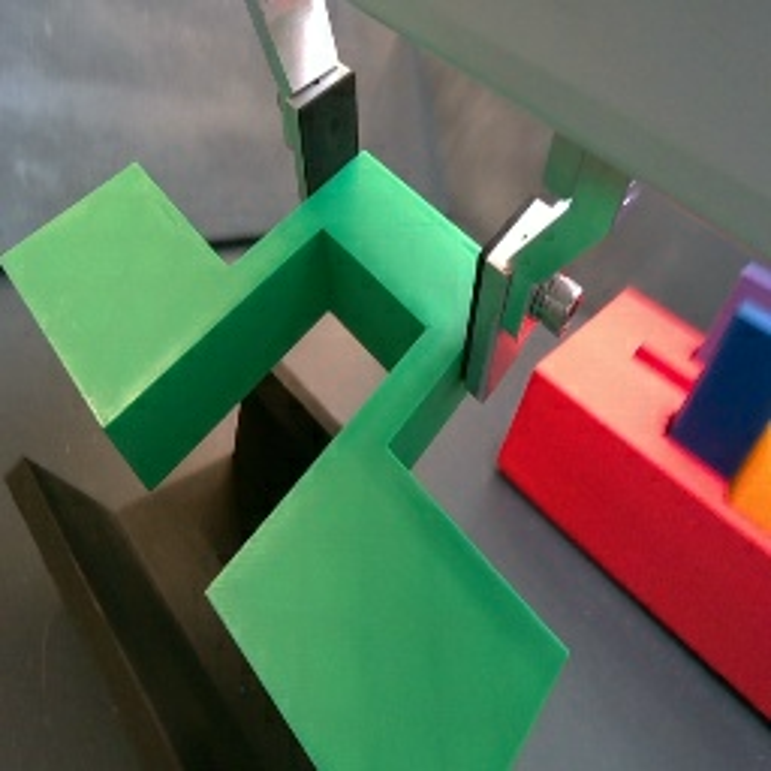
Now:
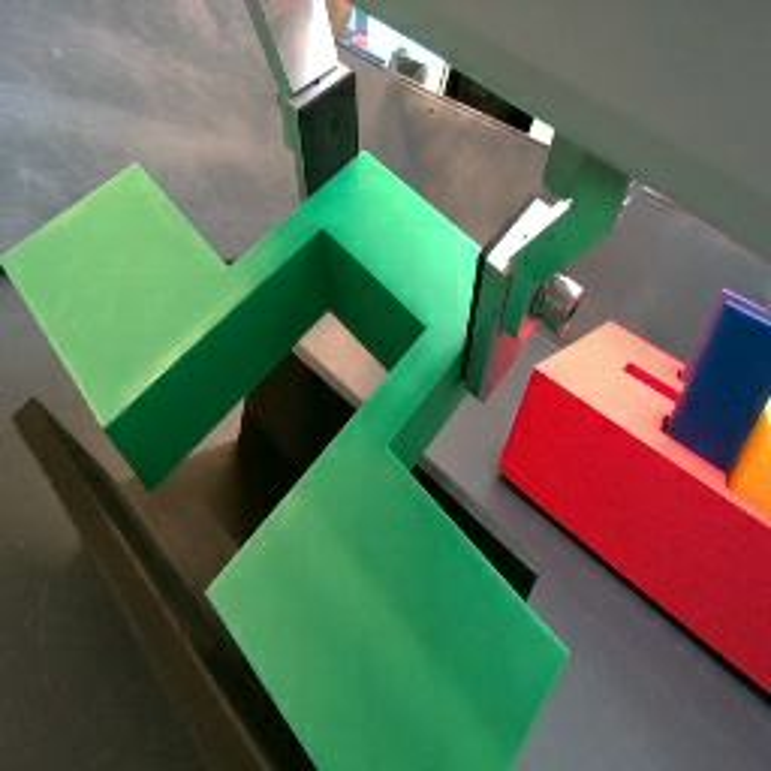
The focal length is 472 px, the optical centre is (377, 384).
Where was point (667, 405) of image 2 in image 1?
[675, 399]
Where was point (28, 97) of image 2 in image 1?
[20, 83]
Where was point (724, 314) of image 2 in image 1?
[738, 322]
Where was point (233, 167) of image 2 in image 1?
[235, 136]
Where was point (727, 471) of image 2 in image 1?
[730, 480]
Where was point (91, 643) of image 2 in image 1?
[88, 681]
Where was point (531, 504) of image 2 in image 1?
[530, 501]
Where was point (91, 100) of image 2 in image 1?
[86, 79]
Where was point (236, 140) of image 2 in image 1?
[238, 106]
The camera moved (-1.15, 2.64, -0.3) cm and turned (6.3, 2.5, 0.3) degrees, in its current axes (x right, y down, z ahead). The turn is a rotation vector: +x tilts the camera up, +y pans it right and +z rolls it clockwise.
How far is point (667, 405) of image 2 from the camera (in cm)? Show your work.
Match in image 1: (675, 399)
Lens distortion: small
Corrected for the turn = (675, 399) rotated by (-6.3, -2.5, -0.3) degrees = (650, 449)
Parallax in y = 449 - 405 = 44 px
Pixels from centre = 449 - 384 = 65 px
Depth = (focal length × move down - pixels from centre × move ahead) / parallax = (472 × 2.64 - 65 × (-0.3)) / 44 = (1246.08 - (-19.5)) / 44 = 1265.58 / 44 = 28.8 cm
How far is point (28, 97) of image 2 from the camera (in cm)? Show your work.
Match in image 1: (20, 83)
Lens distortion: small, but non-square pixels can throw off triangulation
Depth by eye ≈ 26.4 cm
